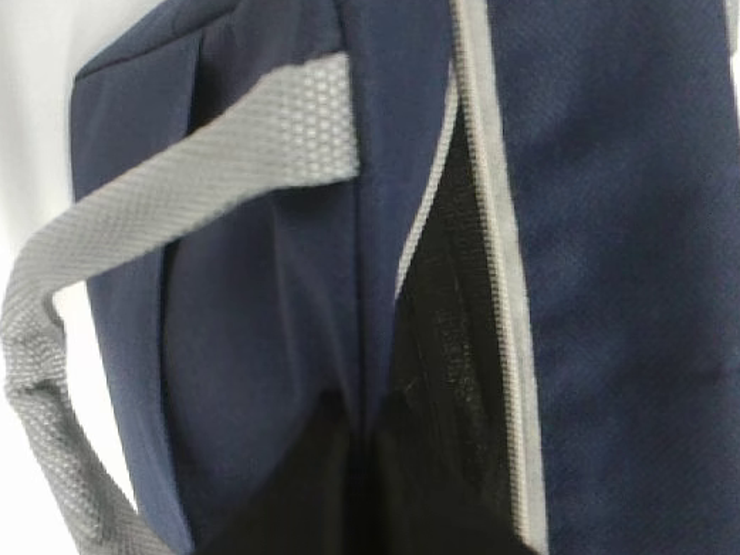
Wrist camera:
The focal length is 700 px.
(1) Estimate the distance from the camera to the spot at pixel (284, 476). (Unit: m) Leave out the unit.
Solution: 0.087
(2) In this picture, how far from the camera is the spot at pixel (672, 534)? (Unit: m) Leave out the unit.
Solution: 0.125
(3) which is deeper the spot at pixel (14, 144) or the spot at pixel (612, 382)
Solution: spot at pixel (14, 144)
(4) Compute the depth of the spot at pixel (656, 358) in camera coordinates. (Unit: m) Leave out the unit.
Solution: 0.126
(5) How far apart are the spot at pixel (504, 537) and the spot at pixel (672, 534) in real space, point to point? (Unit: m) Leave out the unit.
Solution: 0.065
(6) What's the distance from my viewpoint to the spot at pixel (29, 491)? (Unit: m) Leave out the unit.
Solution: 0.266
